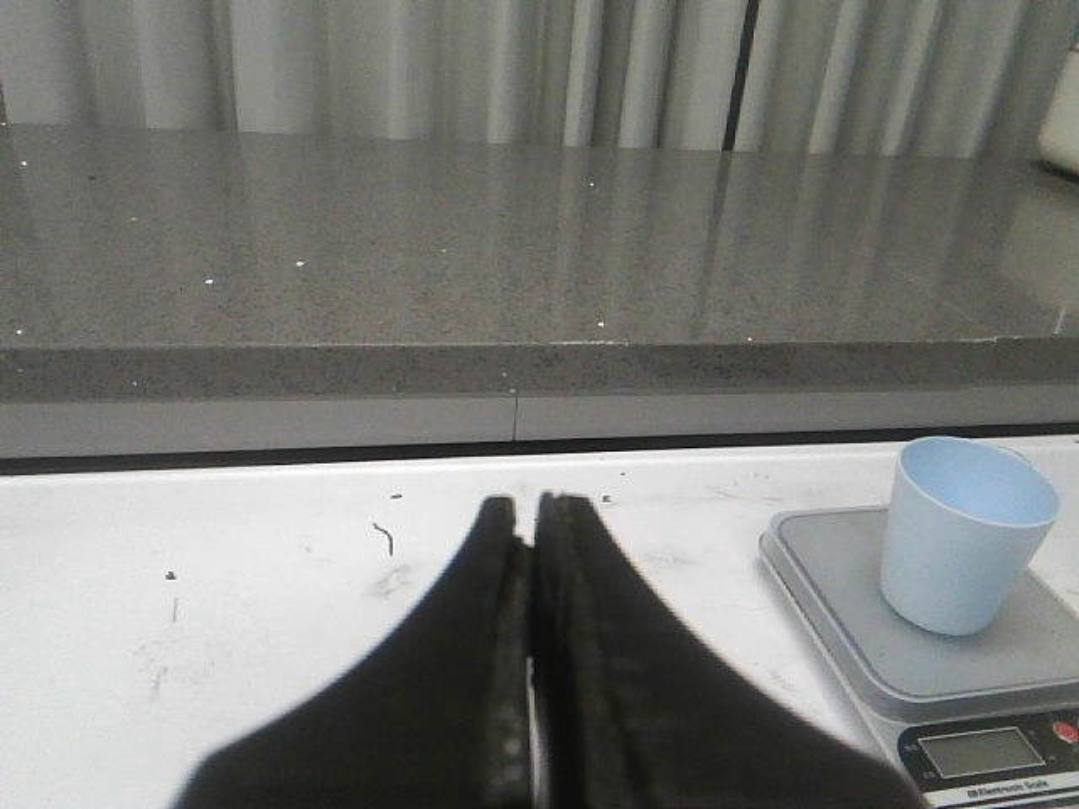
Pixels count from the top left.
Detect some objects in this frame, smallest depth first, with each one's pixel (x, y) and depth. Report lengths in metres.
light blue cup: [965, 519]; 0.386 m
gray digital kitchen scale: [987, 718]; 0.401 m

